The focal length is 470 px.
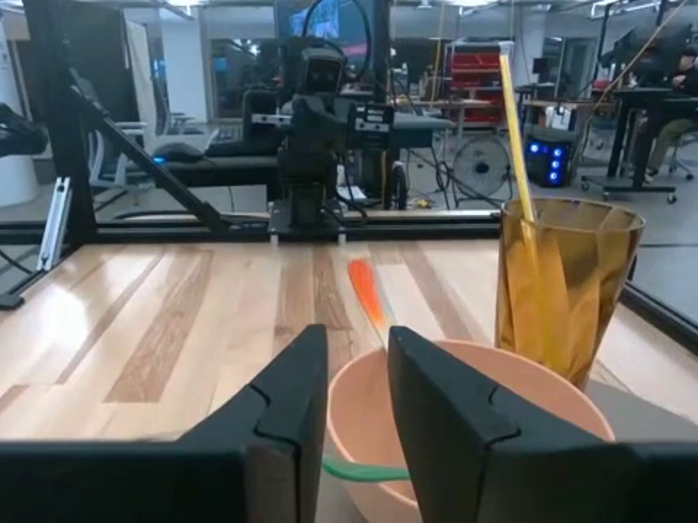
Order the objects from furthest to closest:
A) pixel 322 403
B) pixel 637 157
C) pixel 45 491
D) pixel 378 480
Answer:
pixel 637 157 → pixel 378 480 → pixel 322 403 → pixel 45 491

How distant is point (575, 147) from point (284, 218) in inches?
185.50

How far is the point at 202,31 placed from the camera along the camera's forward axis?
13.654 feet

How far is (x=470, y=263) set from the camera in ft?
2.244

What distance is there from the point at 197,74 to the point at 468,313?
14.705 feet

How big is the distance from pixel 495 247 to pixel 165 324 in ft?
1.653

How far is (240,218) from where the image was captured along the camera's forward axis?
0.824 meters

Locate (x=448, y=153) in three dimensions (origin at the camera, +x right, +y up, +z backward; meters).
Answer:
(0.991, 1.088, -4.828)

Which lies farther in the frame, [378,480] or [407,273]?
[407,273]

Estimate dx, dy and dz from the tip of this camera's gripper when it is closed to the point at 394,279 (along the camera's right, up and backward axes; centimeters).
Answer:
(5.6, -0.4, -51.0)

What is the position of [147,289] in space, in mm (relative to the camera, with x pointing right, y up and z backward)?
(-252, -36, -569)

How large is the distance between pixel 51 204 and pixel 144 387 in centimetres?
43.1

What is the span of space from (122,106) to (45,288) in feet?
12.033

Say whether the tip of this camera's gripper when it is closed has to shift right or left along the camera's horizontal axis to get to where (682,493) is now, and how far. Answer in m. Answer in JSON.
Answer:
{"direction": "right", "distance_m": 0.023}

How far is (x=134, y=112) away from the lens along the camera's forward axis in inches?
149.56

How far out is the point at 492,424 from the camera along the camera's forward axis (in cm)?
6.4

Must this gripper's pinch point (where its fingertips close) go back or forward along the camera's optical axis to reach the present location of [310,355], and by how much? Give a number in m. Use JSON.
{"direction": "back", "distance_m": 0.022}

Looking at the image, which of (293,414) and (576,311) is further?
(576,311)

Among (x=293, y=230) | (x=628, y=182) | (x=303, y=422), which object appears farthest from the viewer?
(x=628, y=182)

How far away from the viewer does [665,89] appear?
4181 mm

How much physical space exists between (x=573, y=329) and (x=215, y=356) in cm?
29.9

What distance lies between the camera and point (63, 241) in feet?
2.318

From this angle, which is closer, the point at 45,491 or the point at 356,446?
the point at 45,491

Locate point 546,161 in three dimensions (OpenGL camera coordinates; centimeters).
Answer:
(197.1, 100.1, -488.7)

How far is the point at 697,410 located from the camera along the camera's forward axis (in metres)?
0.382

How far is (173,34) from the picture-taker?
4.196 meters

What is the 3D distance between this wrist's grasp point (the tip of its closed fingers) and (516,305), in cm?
25.3
